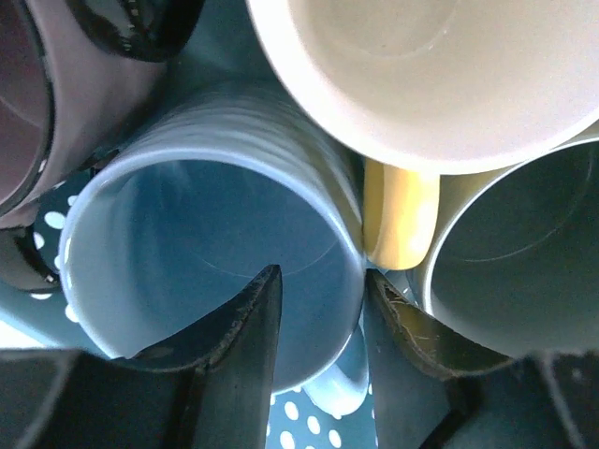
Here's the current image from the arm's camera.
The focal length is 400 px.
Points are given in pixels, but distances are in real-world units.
**Question:** Now find how far the spot at pixel (x=422, y=243) is from the spot at pixel (x=252, y=83).
**Answer:** I'd say 0.102 m.

**Question:** How far do you reckon the spot at pixel (x=578, y=288) is from the spot at pixel (x=125, y=48)?
**Answer:** It's about 0.181 m.

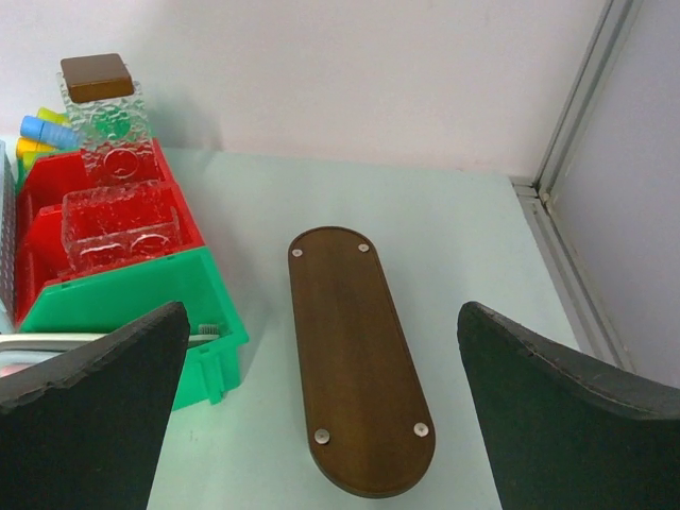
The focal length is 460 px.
**Question:** Now find how far the spot at pixel (x=10, y=483) is from the spot at pixel (x=556, y=136).
**Answer:** I'd say 0.758 m.

**Question:** How far do you reckon the spot at pixel (x=353, y=344) is from the spot at pixel (x=349, y=312)?
**Answer:** It's about 0.039 m.

